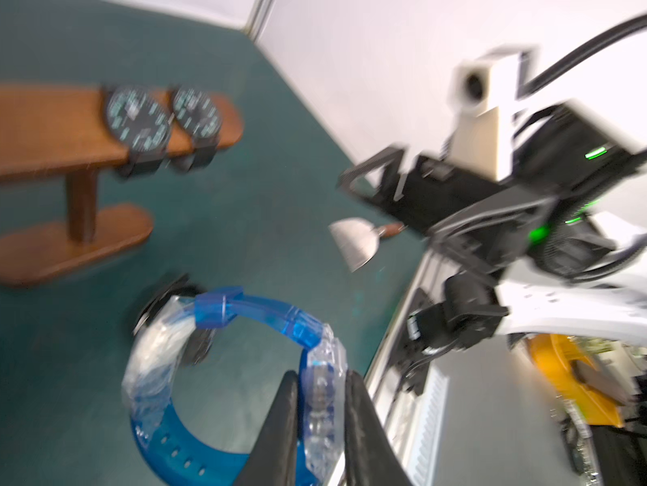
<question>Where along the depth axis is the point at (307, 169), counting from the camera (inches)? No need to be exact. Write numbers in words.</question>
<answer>twenty-one inches</answer>
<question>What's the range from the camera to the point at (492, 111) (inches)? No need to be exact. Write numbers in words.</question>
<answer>seven inches</answer>
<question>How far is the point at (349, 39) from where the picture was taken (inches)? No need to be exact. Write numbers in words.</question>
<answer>twenty-four inches</answer>
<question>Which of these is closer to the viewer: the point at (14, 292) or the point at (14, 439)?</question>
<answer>the point at (14, 439)</answer>
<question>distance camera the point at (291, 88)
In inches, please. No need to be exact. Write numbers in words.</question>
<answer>twenty-seven inches</answer>
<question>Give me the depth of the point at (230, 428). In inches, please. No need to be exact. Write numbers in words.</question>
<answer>ten inches</answer>
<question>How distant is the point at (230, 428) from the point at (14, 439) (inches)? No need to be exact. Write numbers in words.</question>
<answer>six inches</answer>
